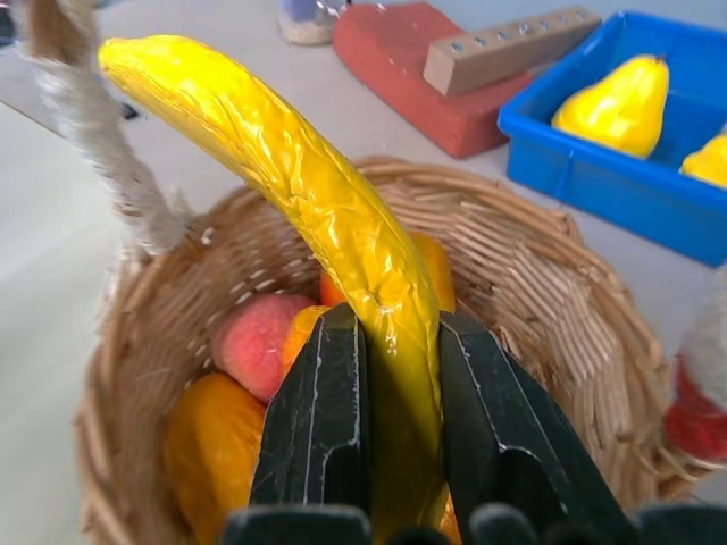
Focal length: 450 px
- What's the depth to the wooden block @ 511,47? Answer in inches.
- 15.4 in
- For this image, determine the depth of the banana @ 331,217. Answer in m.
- 0.088 m
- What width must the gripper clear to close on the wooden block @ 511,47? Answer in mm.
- 46 mm
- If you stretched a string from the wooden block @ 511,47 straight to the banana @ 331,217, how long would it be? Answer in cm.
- 38.4 cm
